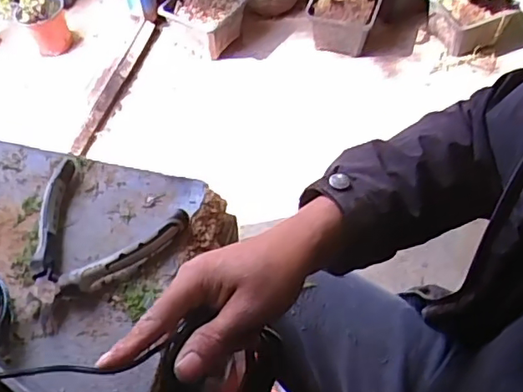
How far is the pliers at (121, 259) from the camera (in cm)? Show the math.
Edges: (45, 325), (187, 213)
Actual size across the line of sight ≈ 15.3 cm
Size in the image = √((187 - 45)² + (325 - 213)²) = 181 px
Focal length ≈ 570 px
Depth = focal length · actual size / size in the image = 570 · 15.3 / 181 = 48.2 cm
